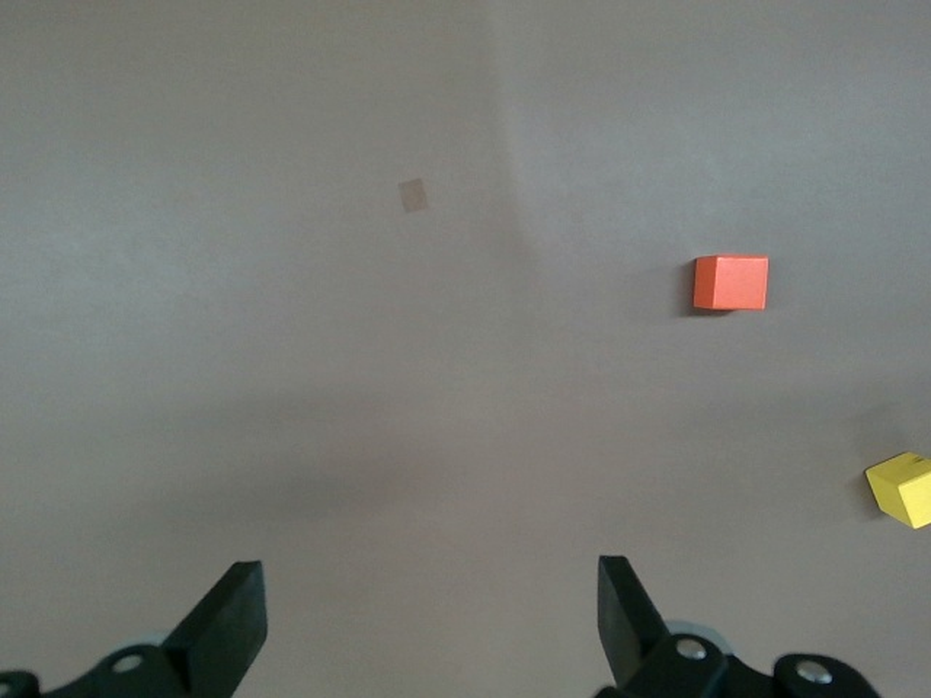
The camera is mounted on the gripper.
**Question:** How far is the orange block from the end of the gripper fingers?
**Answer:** The orange block is 44.5 cm away.

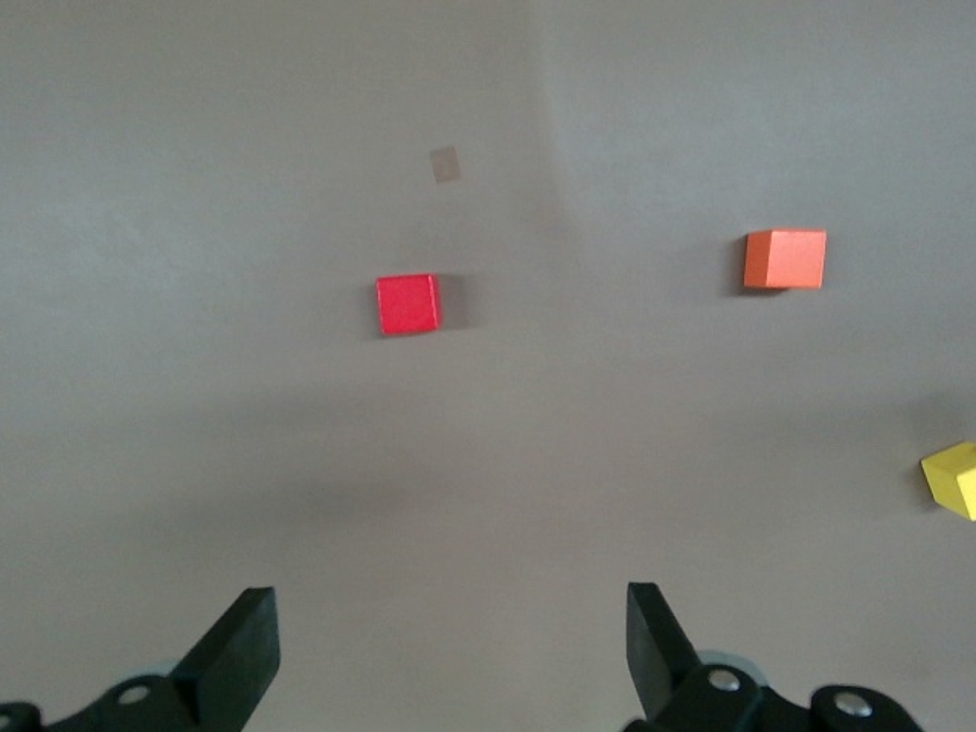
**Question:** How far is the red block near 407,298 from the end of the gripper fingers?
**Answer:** The red block near 407,298 is 37.4 cm away.

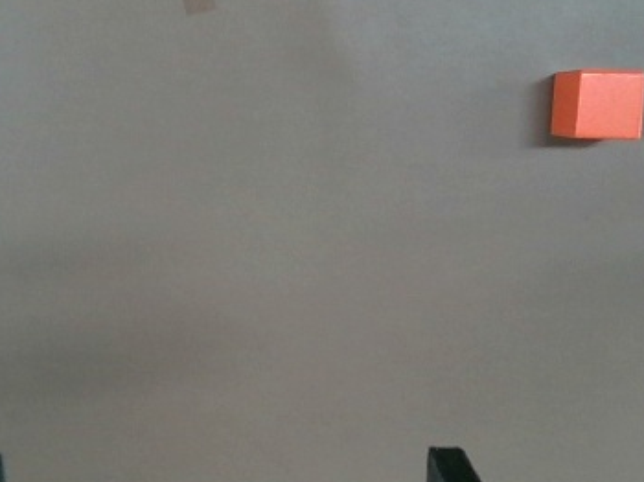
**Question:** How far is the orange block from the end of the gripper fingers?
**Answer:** The orange block is 44.7 cm away.

